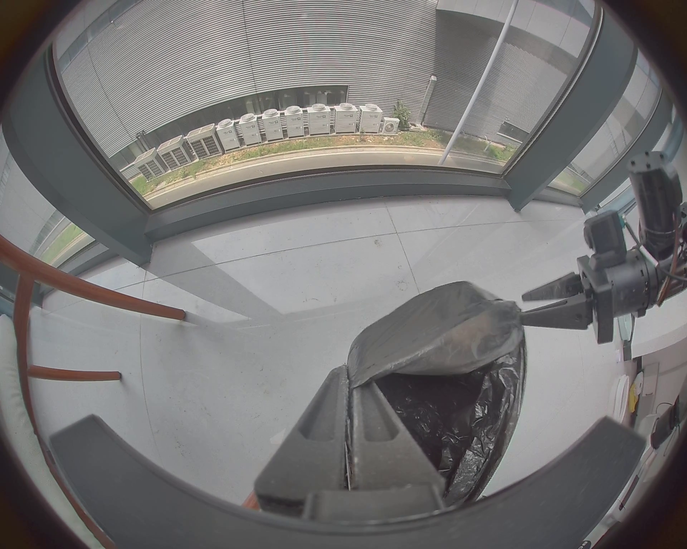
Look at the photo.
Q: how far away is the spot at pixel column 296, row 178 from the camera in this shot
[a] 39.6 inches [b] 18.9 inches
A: [b] 18.9 inches
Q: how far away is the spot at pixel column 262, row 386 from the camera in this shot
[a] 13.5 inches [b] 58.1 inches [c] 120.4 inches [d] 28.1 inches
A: [a] 13.5 inches
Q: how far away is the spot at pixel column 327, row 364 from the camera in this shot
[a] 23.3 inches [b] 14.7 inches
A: [b] 14.7 inches
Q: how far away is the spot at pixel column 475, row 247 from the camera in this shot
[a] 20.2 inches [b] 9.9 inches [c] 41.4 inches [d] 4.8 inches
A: [a] 20.2 inches
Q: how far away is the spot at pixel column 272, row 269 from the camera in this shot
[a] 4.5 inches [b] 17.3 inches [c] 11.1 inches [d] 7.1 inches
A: [b] 17.3 inches
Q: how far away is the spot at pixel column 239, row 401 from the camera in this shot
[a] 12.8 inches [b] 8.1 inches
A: [a] 12.8 inches
